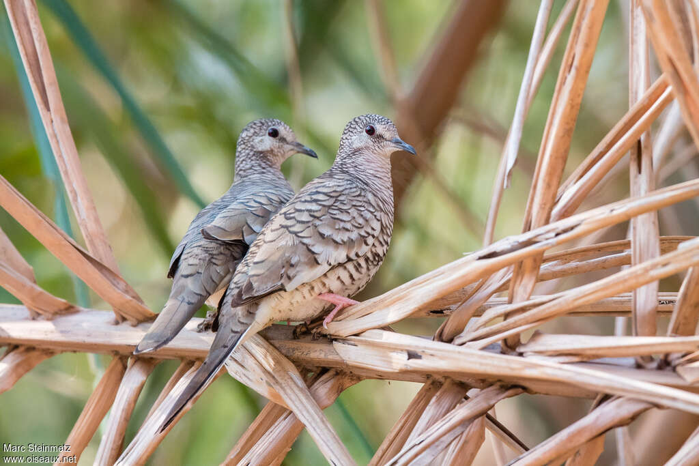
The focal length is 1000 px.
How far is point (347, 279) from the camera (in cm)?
54.3
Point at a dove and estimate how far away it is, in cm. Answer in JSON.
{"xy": [312, 249], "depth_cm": 52.1}
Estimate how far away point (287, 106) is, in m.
0.751
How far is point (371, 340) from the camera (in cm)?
46.8
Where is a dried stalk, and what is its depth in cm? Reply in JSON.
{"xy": [612, 149], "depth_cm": 43.5}
